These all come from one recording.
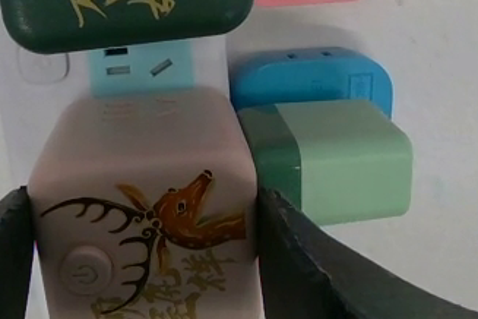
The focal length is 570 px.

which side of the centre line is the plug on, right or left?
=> Left
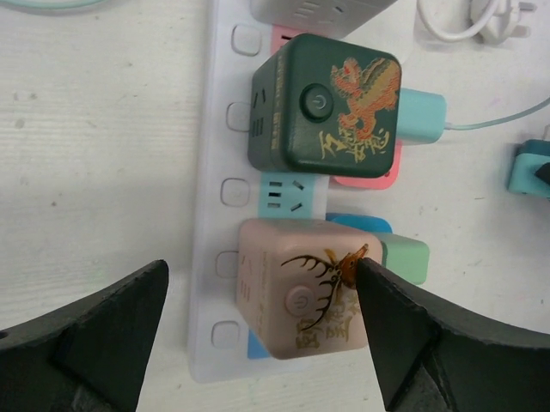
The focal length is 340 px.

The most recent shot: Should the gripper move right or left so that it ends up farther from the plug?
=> Left
